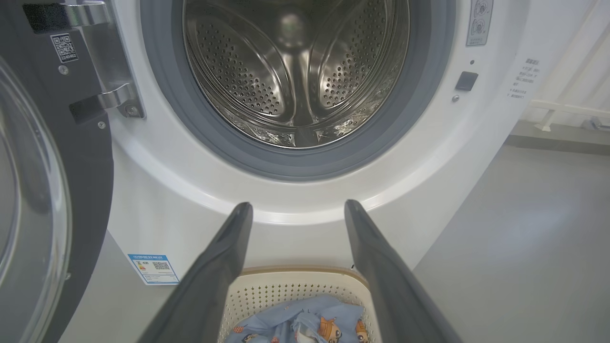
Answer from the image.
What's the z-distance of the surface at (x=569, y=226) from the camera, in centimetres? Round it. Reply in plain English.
From the lens, the surface at (x=569, y=226) is about 77 cm away.
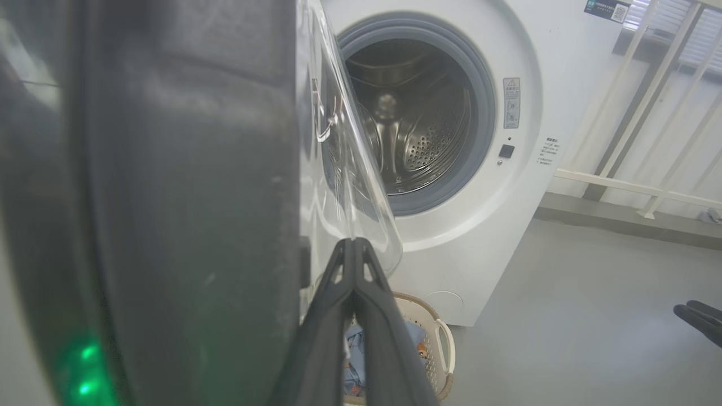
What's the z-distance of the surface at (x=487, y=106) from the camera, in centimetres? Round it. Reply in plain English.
From the lens, the surface at (x=487, y=106) is about 45 cm away.
